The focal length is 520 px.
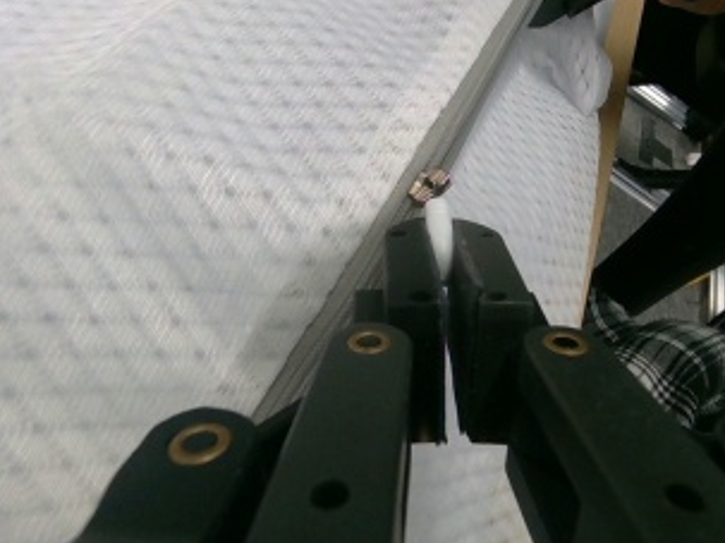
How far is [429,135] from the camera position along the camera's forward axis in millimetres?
187

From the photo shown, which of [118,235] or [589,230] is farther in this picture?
[589,230]

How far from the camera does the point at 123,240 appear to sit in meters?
0.138

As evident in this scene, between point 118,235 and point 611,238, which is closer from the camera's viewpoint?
point 118,235

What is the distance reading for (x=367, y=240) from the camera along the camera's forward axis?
166 mm

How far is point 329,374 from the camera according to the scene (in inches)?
2.74

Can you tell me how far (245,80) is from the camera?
0.171 m

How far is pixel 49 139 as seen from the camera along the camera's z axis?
13.9 centimetres

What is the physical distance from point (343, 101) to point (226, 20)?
4.6cm

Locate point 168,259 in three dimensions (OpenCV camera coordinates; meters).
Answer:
(-0.051, -0.003, 0.141)

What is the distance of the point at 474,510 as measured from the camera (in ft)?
0.473

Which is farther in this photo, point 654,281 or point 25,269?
point 654,281

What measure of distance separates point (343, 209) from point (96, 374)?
8.2cm

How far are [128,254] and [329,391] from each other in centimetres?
9.2

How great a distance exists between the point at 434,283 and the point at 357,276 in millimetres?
71

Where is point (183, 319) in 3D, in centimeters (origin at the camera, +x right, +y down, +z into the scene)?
(-4.6, 1.2, 13.7)

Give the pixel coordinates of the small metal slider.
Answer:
(434, 185)

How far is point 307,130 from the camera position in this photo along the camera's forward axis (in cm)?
17.3
